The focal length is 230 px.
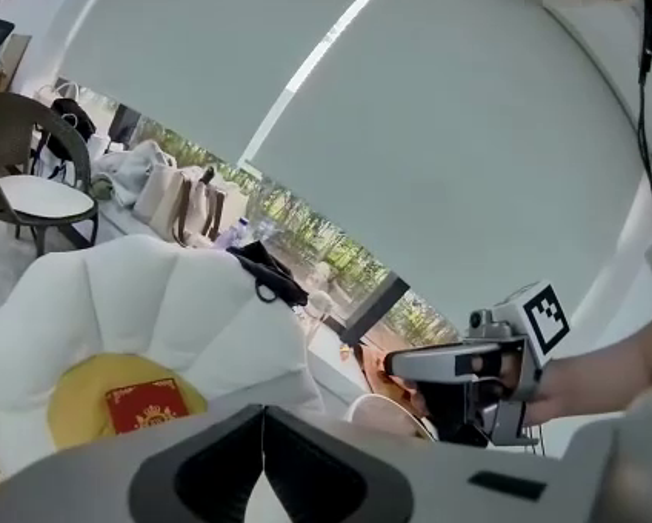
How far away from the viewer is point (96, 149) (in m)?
0.727

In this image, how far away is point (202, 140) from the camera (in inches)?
34.26

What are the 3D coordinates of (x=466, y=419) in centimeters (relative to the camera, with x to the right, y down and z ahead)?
(17.7, 17.4, 22.9)

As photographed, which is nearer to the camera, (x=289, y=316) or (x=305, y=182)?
(x=289, y=316)

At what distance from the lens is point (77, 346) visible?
31.8cm

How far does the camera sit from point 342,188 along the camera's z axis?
91.8 centimetres

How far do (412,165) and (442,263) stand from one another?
0.405 metres

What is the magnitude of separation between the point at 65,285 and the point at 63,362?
187mm

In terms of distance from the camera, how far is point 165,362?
0.509m

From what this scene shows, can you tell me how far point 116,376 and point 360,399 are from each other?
705mm

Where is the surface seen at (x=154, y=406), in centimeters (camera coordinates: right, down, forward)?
(-37.6, 32.9, 36.3)

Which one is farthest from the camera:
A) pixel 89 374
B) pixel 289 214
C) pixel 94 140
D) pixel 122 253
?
pixel 289 214

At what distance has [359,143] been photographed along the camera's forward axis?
886mm

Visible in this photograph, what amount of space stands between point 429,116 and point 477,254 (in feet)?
1.901

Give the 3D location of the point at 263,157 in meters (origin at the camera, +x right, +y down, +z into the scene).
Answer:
(-0.234, -0.427, 0.892)

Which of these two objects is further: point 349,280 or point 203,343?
point 349,280

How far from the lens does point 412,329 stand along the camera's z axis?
1385mm

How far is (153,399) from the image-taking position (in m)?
0.374

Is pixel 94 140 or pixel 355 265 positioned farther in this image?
pixel 355 265

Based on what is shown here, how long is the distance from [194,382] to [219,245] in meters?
0.476

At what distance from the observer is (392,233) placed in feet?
3.119

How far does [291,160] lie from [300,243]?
611 mm

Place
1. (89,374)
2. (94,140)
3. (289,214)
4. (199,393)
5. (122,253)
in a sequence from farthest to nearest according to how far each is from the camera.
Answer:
1. (289,214)
2. (94,140)
3. (199,393)
4. (122,253)
5. (89,374)
